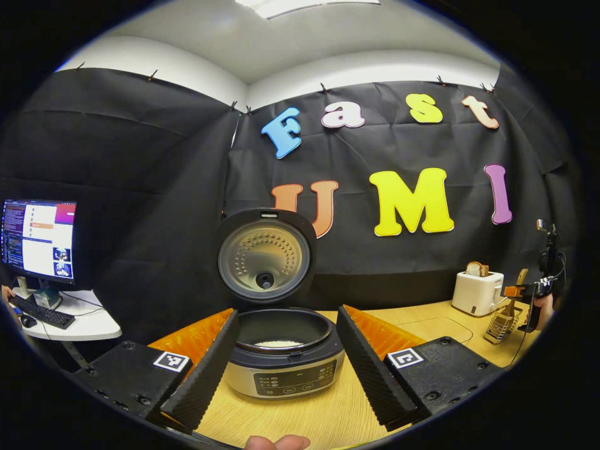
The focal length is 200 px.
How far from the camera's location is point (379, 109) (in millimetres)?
766

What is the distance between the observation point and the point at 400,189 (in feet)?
2.298

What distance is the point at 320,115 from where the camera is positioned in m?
0.904

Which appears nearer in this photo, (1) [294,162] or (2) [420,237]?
(2) [420,237]

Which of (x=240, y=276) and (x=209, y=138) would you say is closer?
(x=240, y=276)

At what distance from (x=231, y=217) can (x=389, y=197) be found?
0.617m

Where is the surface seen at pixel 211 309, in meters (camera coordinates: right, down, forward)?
(-0.440, 0.481, 0.842)

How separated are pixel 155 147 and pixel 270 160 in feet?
1.999

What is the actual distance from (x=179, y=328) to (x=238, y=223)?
81.6cm

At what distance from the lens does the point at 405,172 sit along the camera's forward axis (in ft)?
2.282

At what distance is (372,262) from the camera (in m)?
0.723

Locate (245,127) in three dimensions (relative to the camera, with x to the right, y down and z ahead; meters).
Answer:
(-0.334, -0.702, 1.084)

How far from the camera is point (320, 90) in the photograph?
35.92 inches

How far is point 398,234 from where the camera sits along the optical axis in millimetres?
696

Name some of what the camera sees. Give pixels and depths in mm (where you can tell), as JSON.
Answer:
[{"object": "rice cooker", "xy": [284, 365], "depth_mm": 195}, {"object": "wooden spoon", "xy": [519, 282]}, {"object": "white toaster", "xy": [477, 292]}, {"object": "monitor", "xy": [39, 239]}, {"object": "wire chopstick holder", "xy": [502, 324]}]

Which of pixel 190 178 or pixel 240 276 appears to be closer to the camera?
pixel 240 276

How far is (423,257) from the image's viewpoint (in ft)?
2.109

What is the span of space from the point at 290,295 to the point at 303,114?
40.38 inches
